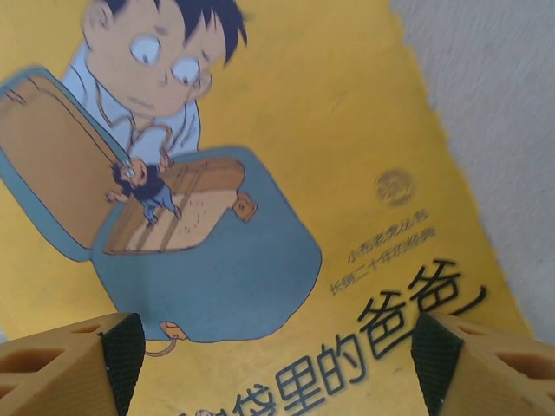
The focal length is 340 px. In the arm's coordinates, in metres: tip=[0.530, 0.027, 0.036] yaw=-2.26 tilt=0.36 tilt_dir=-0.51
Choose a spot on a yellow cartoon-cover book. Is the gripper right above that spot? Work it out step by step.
Yellow cartoon-cover book: pixel (329, 112)
Going straight down, the gripper lands at: (278, 327)
Error right in the image ~ 0.013 m
Error up in the image ~ 0.058 m
Image right, in the arm's axes = (cos(yaw), sin(yaw)) = (cos(-2.26), sin(-2.26)) = (-0.636, -0.772)
Image up, in the arm's axes = (-sin(yaw), cos(yaw)) = (0.772, -0.636)
Move = error right * image right + error up * image up = 0.013 * (-0.636, -0.772) + 0.058 * (0.772, -0.636) = (0.037, -0.047) m
New position = tip + move = (0.530, 0.027) + (0.037, -0.047) = (0.567, -0.020) m
Length of the move = sqrt(0.037**2 + (-0.047)**2) = 0.060 m
Lined up (within 0.02 m)? 0.060 >= 0.02, so no
